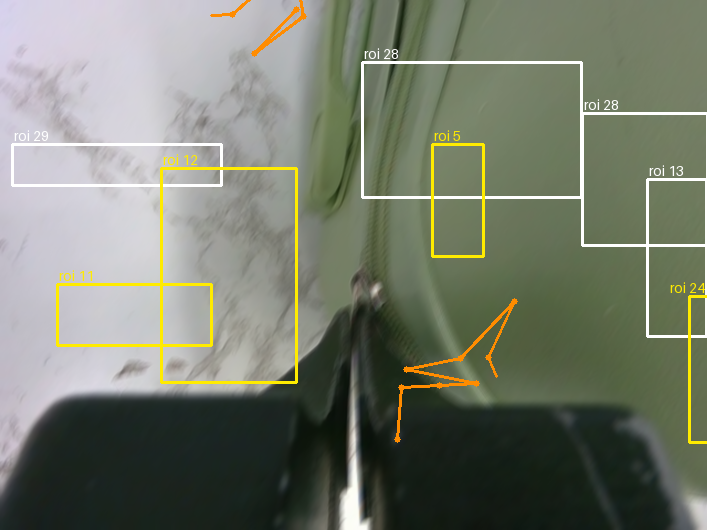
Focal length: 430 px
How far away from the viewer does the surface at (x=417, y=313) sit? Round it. 5 inches
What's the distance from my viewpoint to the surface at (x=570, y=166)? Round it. 4 inches
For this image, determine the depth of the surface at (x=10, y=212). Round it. 8 inches
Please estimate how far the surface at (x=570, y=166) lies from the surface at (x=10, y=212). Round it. 9 inches
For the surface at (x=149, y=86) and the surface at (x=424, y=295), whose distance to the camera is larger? the surface at (x=149, y=86)
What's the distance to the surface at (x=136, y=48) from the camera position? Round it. 9 inches
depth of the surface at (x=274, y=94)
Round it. 10 inches
